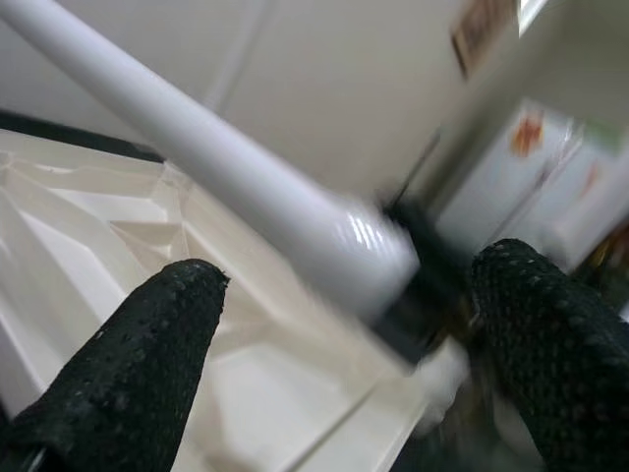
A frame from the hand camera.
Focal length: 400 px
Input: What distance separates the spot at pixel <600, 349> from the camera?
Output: I'd say 6.1 centimeters.
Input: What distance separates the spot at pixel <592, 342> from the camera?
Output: I'd say 6.2 centimeters.
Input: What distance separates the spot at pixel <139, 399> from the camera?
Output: I'd say 6.1 centimeters.
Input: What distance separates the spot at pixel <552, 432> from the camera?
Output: I'd say 6.7 centimeters.
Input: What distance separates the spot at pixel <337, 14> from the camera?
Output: I'd say 80.2 centimeters.
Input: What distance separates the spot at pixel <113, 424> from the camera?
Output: I'd say 5.6 centimeters.
